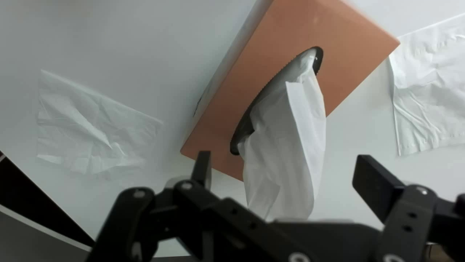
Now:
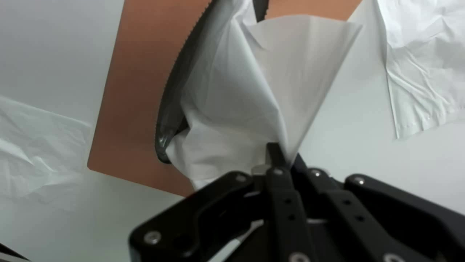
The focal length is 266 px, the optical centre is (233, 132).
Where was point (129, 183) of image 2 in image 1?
[180, 171]
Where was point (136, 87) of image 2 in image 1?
[230, 105]
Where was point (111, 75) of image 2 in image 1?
[218, 97]
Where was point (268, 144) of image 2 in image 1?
moved
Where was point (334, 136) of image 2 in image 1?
[348, 149]
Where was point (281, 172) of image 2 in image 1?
on the gripper
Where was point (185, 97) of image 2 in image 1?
[257, 114]
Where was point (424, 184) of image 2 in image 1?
hidden
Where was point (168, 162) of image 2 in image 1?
[237, 154]
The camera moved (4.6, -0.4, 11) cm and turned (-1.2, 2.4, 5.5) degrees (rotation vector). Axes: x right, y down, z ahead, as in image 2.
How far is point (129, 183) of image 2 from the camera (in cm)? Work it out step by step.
Same point in image 1: (180, 171)
Lens distortion: small
Corrected for the turn = (180, 171) rotated by (1.2, -2.4, -5.5) degrees = (172, 171)
Parallax in x = 172 − 129 = 43 px
Pixels from centre = 172 − 233 = -61 px
Depth = (focal length × move right − pixels from centre × move ahead) ÷ parallax = (266 × 4.6 − (-61) × 11) ÷ 43 = (1223.6 − (-671)) ÷ 43 = 1894.6 ÷ 43 = 44.1 cm
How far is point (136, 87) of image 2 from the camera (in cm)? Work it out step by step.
Same point in image 1: (230, 105)
Lens distortion: small
Corrected for the turn = (230, 105) rotated by (1.2, -2.4, -5.5) degrees = (216, 100)
Parallax in x = 216 − 136 = 80 px
Pixels from centre = 216 − 233 = -17 px
Depth = (focal length × move right − pixels from centre × move ahead) ÷ parallax = (266 × 4.6 − (-17) × 11) ÷ 80 = (1223.6 − (-187)) ÷ 80 = 1410.6 ÷ 80 = 17.6 cm
